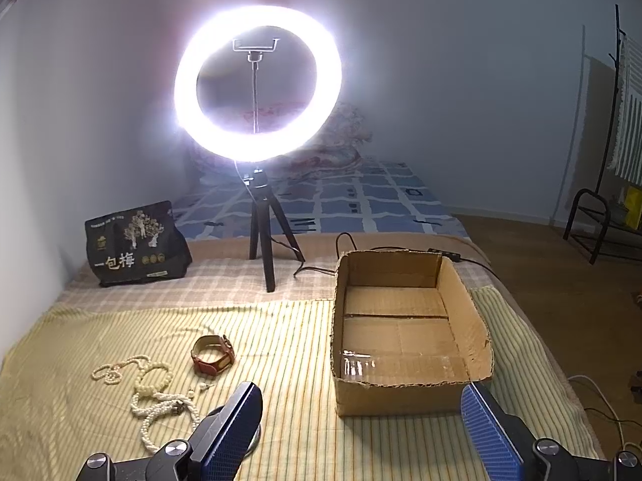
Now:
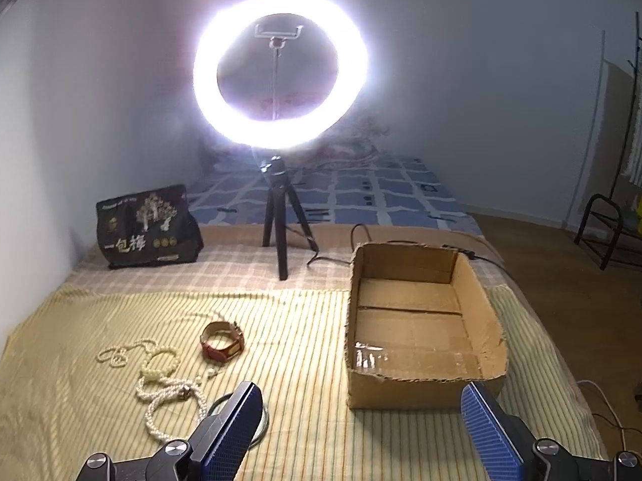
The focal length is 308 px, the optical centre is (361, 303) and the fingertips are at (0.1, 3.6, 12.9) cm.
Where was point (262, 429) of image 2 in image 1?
[255, 439]
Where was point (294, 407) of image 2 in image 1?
[285, 417]
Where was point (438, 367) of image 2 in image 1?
[425, 372]
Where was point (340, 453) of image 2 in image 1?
[331, 460]
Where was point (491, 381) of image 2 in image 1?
[477, 383]
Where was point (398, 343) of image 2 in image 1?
[385, 349]
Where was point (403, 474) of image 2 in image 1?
[394, 479]
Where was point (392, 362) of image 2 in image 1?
[379, 369]
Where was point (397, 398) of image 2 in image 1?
[385, 404]
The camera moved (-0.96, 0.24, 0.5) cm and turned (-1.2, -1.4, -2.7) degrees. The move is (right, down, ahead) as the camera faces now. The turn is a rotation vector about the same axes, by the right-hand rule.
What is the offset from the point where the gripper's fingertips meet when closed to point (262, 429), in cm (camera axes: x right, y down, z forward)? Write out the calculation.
Match in image 1: (255, 439)
Lens distortion: too large to triangulate
Depth by eye ≈ 28.0 cm
Right of the camera ≈ -10.0 cm
Down from the camera ≈ 12.8 cm
Offset = (right, down, depth) - fingertips = (-10.0, 12.8, 28.0) - (0.1, 3.6, 12.9) = (-10.1, 9.2, 15.1) cm
If I closed now, would that point be between the fingertips? no
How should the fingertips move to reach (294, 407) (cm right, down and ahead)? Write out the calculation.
Match in image 1: (285, 417)
Lens distortion: small
Without the rotation = (285, 417) rotated by (1.2, 1.4, 2.7) degrees = (288, 406)
Disparity in x = 288 - 294 = -6 px, too small to triangulate
Depth by eye ≈ 30.8 cm
Right of the camera ≈ -7.1 cm
Down from the camera ≈ 11.1 cm
Offset = (right, down, depth) - fingertips = (-7.1, 11.1, 30.8) - (0.1, 3.6, 12.9) = (-7.2, 7.5, 17.9) cm
If I closed now, would that point be between the fingertips? no
